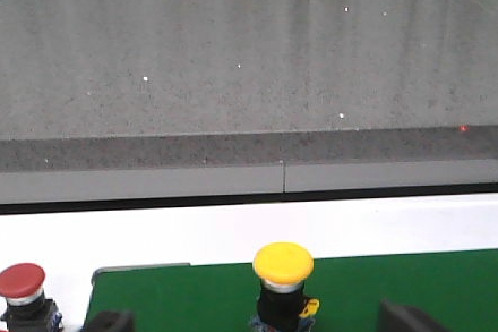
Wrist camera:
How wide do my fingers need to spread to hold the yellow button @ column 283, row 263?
about 3.8 centimeters
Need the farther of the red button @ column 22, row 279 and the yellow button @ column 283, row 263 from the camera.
the red button
